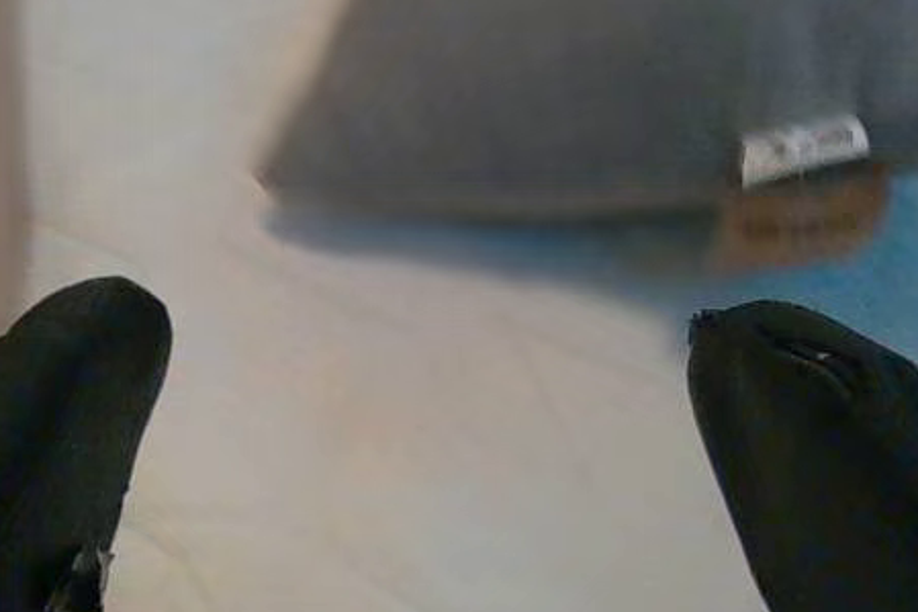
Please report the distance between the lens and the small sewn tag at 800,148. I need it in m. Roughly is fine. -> I'd say 0.23m.
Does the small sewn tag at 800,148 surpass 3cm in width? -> no
